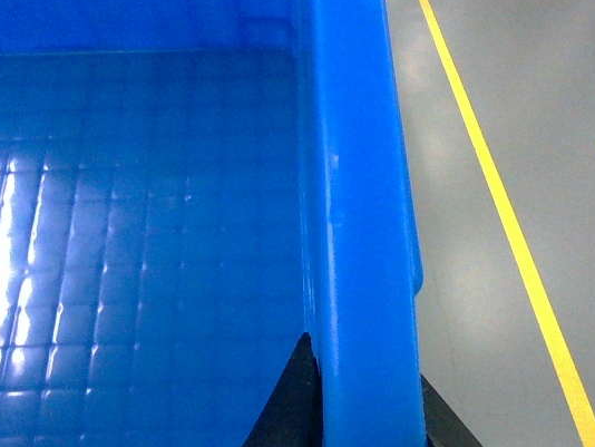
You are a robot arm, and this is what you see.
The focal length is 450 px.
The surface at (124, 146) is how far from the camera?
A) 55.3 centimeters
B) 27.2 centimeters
B)
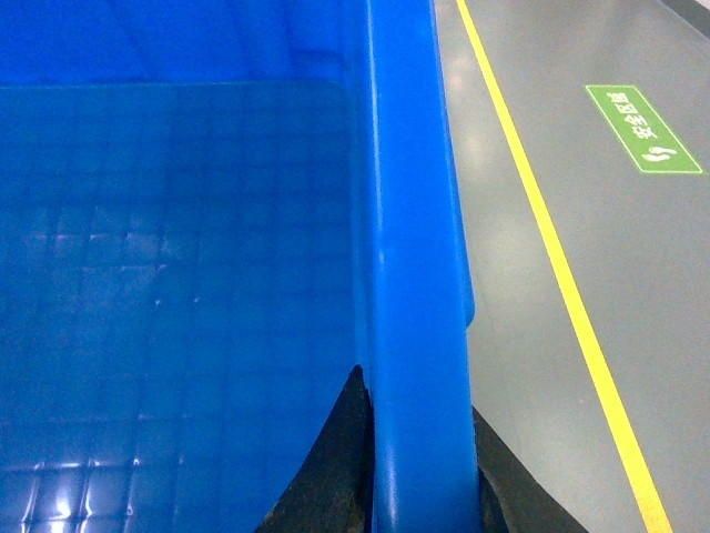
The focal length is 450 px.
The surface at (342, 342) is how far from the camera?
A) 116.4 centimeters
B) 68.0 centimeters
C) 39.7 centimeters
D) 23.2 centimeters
D)
